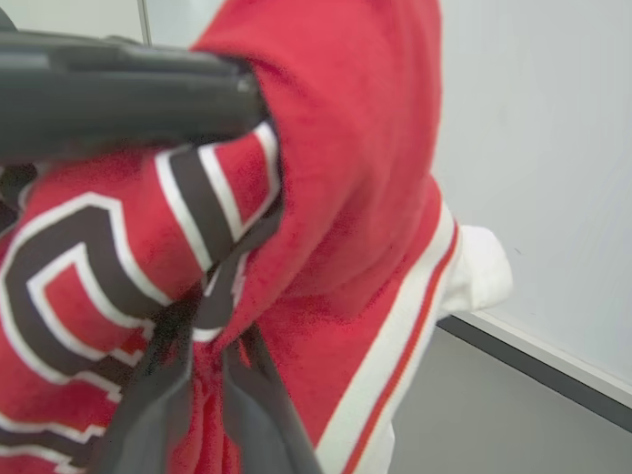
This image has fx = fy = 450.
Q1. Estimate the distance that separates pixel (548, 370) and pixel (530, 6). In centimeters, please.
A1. 52.0 cm.

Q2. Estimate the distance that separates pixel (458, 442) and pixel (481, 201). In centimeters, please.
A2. 35.5 cm.

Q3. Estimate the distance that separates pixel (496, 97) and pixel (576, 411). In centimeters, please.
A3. 46.6 cm.

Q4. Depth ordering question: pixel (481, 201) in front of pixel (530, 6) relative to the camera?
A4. No.

